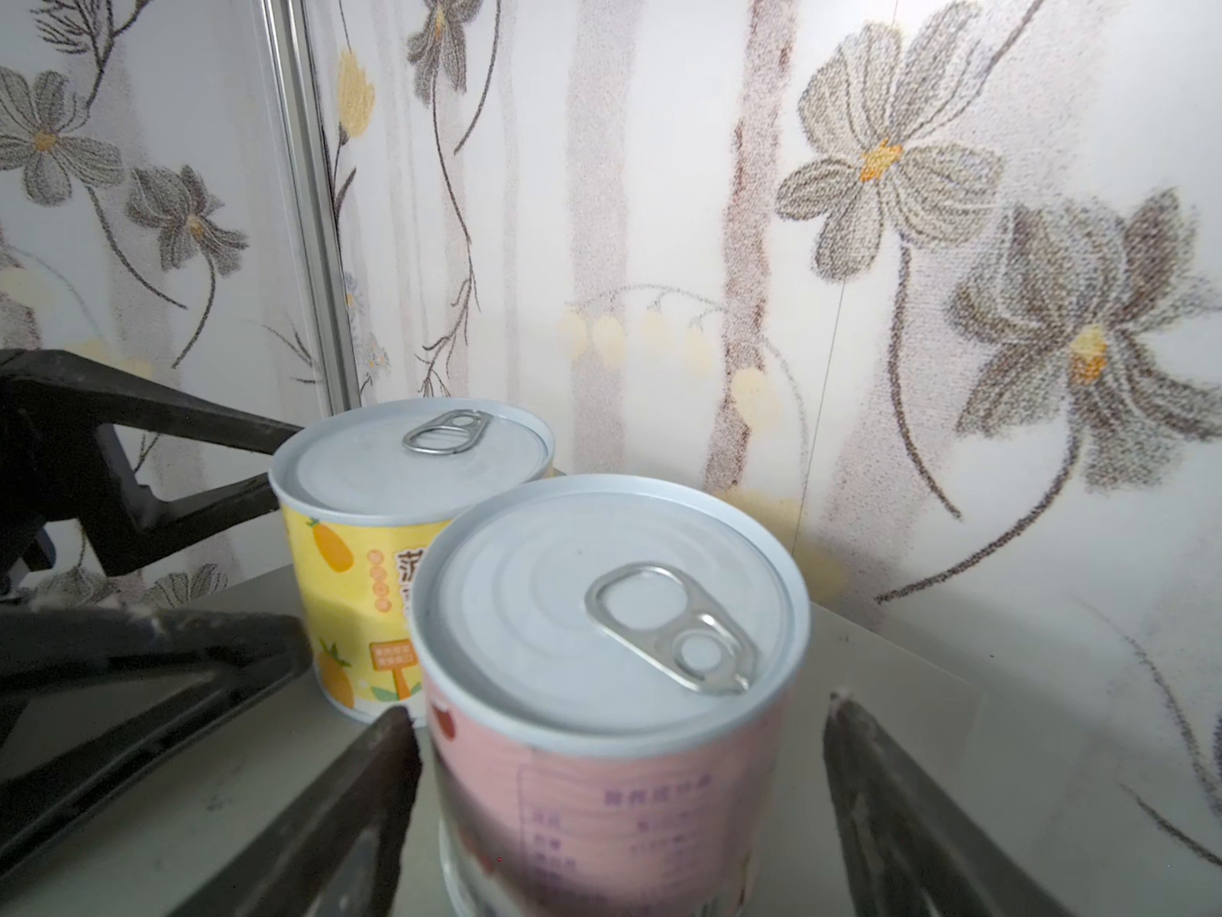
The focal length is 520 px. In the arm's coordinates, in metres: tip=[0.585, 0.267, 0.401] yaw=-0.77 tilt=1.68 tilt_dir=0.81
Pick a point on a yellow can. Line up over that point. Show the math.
Yellow can: pixel (373, 475)
Going straight down, the gripper lands at: (614, 735)
Error right in the image ≈ -0.065 m
Error up in the image ≈ 0.055 m
Image right, in the arm's axes = (cos(yaw), sin(yaw)) = (cos(-0.77), sin(-0.77)) = (0.718, -0.696)
Image up, in the arm's axes = (-sin(yaw), cos(yaw)) = (0.696, 0.718)
Move = error right × image right + error up × image up = -0.065 × (0.718, -0.696) + 0.055 × (0.696, 0.718) = (-0.008, 0.085) m
Goal = tip + move = (0.585, 0.267) + (-0.008, 0.085) = (0.577, 0.352) m
Length of the move = √((-0.008)² + 0.085²) = 0.085 m
Already lined up (within 0.02 m)? 0.085 ≥ 0.02, so no
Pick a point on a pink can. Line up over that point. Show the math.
Pink can: pixel (612, 606)
Going straight down, the gripper lands at: (614, 735)
Error right in the image ≈ -0.001 m
Error up in the image ≈ 0.009 m
Image right, in the arm's axes = (cos(yaw), sin(yaw)) = (cos(-0.77), sin(-0.77)) = (0.718, -0.696)
Image up, in the arm's axes = (-sin(yaw), cos(yaw)) = (0.696, 0.718)
Move = error right × image right + error up × image up = -0.001 × (0.718, -0.696) + 0.009 × (0.696, 0.718) = (0.006, 0.007) m
Goal = tip + move = (0.585, 0.267) + (0.006, 0.007) = (0.591, 0.274) m
Length of the move = √(0.006² + 0.007²) = 0.009 m
Already lined up (within 0.02 m)? 0.009 < 0.02, so yes
